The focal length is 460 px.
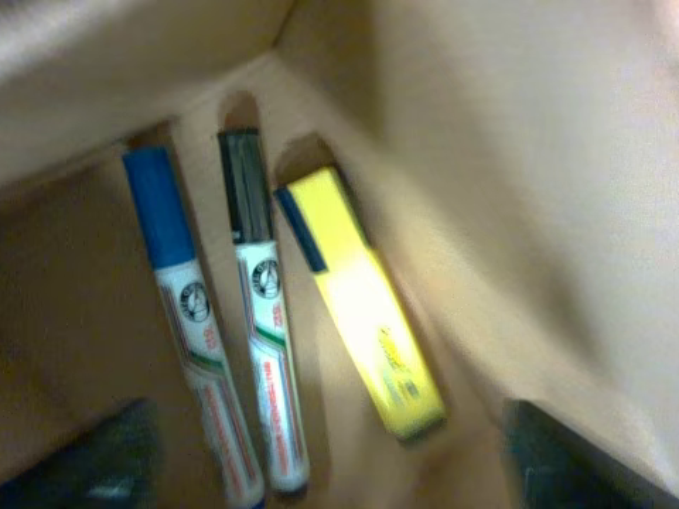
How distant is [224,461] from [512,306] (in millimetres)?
113

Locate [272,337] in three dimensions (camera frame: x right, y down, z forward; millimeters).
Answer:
(-24, 29, 163)

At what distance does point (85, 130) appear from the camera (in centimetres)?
11.0

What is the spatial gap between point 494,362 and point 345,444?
0.246ft

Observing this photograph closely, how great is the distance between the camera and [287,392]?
0.551 ft

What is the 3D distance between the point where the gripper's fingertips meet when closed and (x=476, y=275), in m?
0.056

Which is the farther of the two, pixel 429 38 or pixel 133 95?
pixel 133 95

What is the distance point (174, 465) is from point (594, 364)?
14.9 cm

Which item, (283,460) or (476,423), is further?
(476,423)

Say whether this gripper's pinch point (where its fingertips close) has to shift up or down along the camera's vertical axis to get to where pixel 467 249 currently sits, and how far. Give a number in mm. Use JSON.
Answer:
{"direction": "up", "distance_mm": 36}

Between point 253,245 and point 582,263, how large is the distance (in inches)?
3.97

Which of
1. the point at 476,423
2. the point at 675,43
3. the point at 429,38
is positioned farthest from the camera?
the point at 476,423

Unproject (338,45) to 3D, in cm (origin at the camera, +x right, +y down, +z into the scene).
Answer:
(0.0, -5.2, 11.5)

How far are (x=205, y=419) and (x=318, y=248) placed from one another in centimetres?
7.1

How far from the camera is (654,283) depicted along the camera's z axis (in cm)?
11.4

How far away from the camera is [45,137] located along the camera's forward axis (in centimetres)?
9.7

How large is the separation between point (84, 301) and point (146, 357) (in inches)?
1.12

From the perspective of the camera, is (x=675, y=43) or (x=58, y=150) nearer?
(x=58, y=150)

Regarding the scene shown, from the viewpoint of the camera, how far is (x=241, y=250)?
0.156 metres

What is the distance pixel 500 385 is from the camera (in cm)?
16.4

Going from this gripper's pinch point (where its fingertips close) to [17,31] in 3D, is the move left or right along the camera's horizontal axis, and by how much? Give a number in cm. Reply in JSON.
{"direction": "left", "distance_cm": 4.0}

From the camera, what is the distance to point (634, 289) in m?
0.106

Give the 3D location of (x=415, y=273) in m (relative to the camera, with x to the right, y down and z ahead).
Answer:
(0.027, 0.007, 0.165)

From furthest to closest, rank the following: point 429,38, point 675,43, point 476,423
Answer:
point 476,423 → point 675,43 → point 429,38

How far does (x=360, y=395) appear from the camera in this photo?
18.8 centimetres

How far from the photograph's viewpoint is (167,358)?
0.165 meters

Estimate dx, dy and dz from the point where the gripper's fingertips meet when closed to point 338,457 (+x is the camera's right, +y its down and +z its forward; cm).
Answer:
(0.1, 5.0, 9.6)
